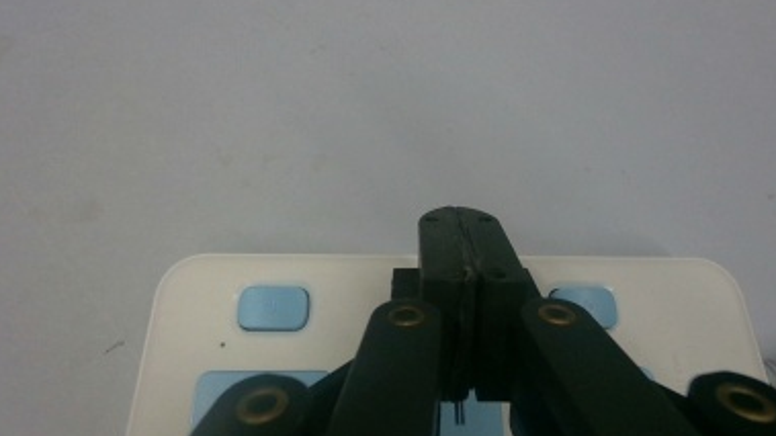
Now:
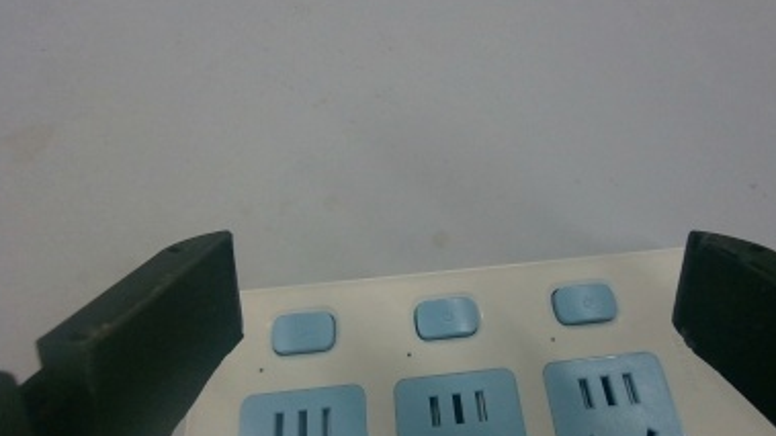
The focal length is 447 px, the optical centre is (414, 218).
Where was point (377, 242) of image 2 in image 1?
[365, 212]
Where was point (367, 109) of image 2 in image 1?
[369, 62]
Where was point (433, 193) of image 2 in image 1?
[431, 164]
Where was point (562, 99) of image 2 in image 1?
[582, 76]
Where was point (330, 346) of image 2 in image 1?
[301, 326]
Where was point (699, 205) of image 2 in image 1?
[712, 210]
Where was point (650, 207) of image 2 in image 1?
[660, 206]
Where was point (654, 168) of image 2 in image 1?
[670, 165]
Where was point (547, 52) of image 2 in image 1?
[573, 21]
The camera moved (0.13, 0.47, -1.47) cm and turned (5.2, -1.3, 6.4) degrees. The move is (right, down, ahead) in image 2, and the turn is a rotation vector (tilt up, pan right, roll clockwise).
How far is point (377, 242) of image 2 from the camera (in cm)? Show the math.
In image 1: (365, 212)
Lens distortion: small
Corrected for the turn = (365, 212) rotated by (-5.2, 1.3, -6.4) degrees = (377, 257)
Parallax in y = 257 − 242 = 15 px
Pixels from centre = 257 − 218 = 39 px
Depth = (focal length × move down − pixels from centre × move ahead) / parallax = (447 × 0.47 − 39 × (-1.47)) / 15 = (210.09 − (-57.33)) / 15 = 267.42 / 15 = 17.8 cm
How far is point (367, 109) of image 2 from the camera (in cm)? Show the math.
In image 1: (369, 62)
Lens distortion: small
Corrected for the turn = (369, 62) rotated by (-5.2, 1.3, -6.4) degrees = (366, 112)
Parallax in y = 112 − 109 = 3 px, too small to triangulate
Estimated depth ≈ 20.9 cm
